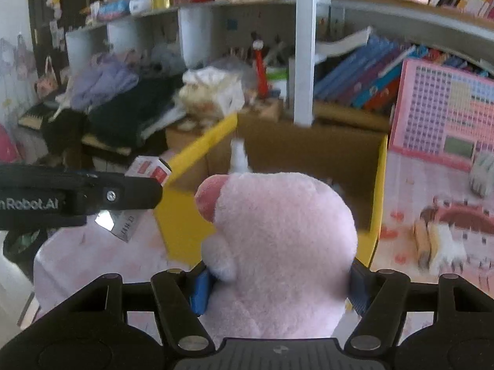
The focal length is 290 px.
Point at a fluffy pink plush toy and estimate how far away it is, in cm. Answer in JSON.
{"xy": [281, 252], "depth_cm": 10.6}
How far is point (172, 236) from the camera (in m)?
0.329
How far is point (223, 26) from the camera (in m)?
0.928
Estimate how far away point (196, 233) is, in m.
0.308
